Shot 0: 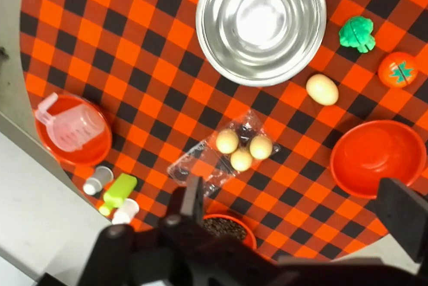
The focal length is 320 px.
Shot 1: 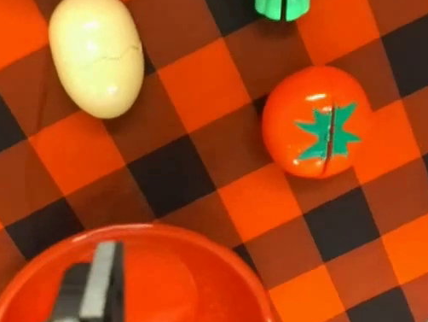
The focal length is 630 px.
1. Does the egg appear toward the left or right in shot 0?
right
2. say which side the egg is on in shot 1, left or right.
left
